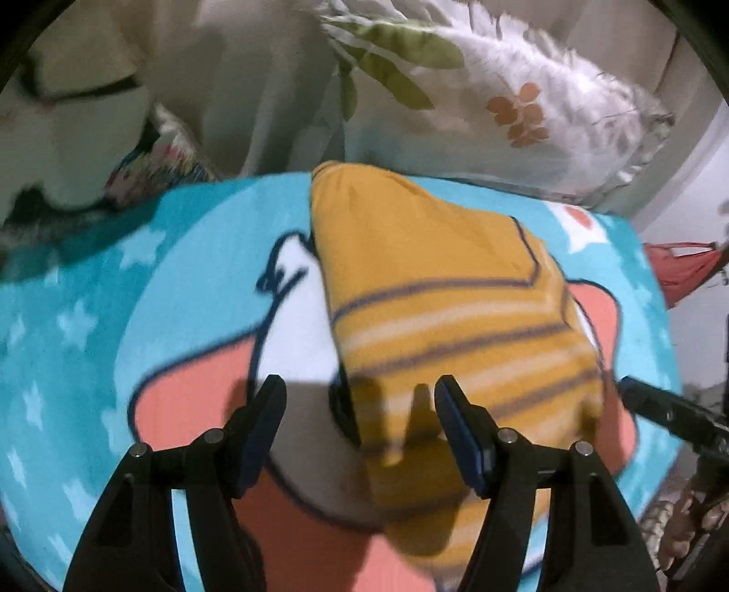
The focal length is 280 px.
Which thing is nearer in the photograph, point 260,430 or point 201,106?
point 260,430

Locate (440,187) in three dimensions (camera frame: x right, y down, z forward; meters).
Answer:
(0.087, -0.129, 0.279)

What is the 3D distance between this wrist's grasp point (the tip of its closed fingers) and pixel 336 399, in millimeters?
58

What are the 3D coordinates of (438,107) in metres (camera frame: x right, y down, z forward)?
(0.067, -0.172, 0.192)

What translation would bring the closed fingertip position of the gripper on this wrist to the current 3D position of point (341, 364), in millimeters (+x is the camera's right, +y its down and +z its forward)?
(-14, 5, 58)

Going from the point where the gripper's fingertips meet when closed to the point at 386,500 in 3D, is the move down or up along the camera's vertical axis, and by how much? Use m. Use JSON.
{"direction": "down", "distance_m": 0.069}

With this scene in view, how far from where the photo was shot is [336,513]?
5.79 inches

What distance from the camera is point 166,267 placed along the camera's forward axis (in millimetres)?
198

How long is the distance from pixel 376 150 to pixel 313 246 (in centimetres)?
12.9

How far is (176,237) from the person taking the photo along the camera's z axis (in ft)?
0.69

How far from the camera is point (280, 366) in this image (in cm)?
18.3

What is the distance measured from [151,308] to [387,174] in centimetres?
23.1

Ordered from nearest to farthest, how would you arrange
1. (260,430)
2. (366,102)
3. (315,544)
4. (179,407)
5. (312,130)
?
(260,430) < (315,544) < (179,407) < (366,102) < (312,130)

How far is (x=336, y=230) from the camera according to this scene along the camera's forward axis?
0.19m

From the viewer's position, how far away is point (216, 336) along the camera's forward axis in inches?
7.26

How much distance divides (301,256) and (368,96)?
15.2 centimetres

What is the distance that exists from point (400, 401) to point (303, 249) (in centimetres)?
14.3

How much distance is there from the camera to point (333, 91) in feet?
0.68

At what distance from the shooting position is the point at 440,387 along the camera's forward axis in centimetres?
10.2

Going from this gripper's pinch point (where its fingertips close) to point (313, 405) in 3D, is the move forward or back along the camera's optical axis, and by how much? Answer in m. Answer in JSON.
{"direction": "forward", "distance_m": 0.045}

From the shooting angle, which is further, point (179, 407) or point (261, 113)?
point (261, 113)

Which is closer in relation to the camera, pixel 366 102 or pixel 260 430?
pixel 260 430

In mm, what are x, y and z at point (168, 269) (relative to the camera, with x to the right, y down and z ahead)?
(-165, -31, 198)

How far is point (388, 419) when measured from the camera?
0.13m

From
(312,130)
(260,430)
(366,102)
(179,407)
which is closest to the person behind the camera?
(260,430)

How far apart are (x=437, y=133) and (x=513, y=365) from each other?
215 millimetres
